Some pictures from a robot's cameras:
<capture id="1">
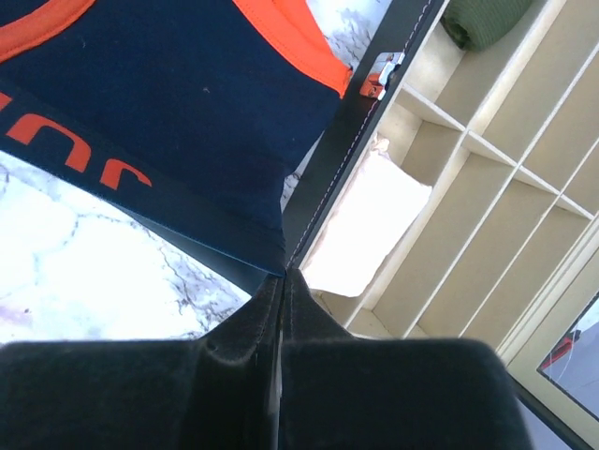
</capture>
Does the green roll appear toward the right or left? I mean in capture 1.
Right
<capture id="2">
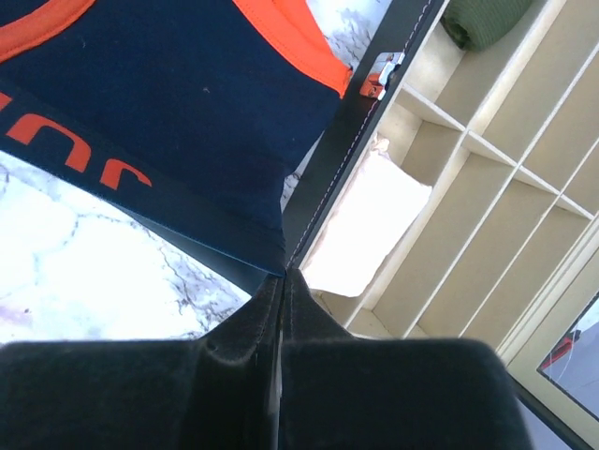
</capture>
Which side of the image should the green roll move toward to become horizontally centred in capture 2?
Left
